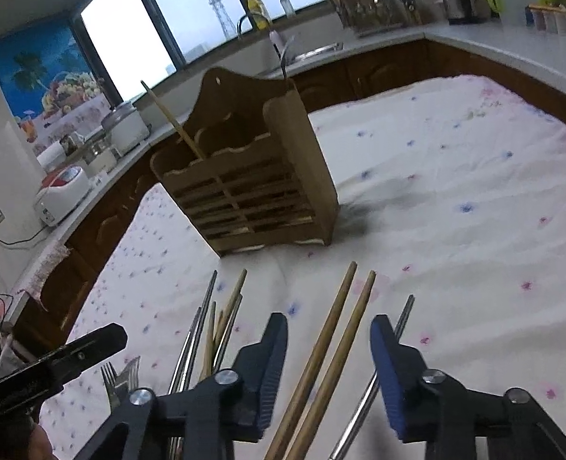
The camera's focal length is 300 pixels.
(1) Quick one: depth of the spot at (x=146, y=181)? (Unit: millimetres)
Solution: It's about 1342 millimetres away.
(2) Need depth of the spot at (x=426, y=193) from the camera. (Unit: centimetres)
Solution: Estimated at 25 centimetres.
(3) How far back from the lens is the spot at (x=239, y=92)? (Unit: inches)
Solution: Estimated at 10 inches.
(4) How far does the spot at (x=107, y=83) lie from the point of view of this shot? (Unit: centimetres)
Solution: Roughly 177 centimetres.
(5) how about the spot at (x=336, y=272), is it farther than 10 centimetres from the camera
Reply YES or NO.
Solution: YES.
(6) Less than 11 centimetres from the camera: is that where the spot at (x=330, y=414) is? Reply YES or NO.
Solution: NO.
